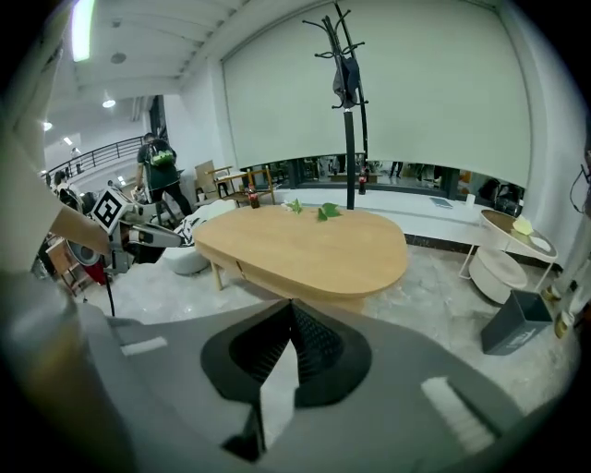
the spot at (355, 295) depth value (centimetres): 25
the spot at (394, 302) depth value (centimetres): 60
the spot at (224, 200) depth value (centimetres): 151
